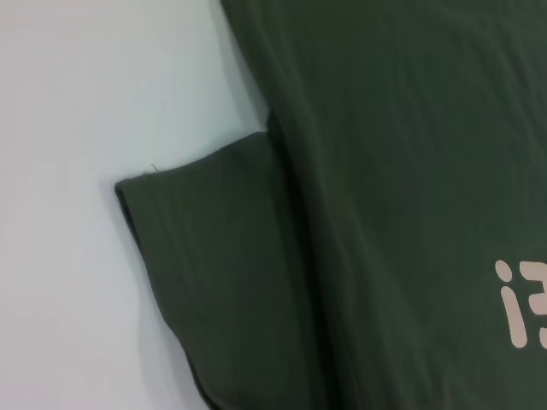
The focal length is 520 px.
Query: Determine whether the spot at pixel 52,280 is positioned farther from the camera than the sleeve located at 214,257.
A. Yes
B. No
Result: B
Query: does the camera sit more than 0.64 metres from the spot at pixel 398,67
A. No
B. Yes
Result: A
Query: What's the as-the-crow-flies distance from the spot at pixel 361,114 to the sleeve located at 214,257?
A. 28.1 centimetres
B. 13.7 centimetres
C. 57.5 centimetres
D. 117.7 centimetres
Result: B
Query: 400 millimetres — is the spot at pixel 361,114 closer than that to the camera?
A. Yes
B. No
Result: A
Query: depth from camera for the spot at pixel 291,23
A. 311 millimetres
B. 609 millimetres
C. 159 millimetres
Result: A
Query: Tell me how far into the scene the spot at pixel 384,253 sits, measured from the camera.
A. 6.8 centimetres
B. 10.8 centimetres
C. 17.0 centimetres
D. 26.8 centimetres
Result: D
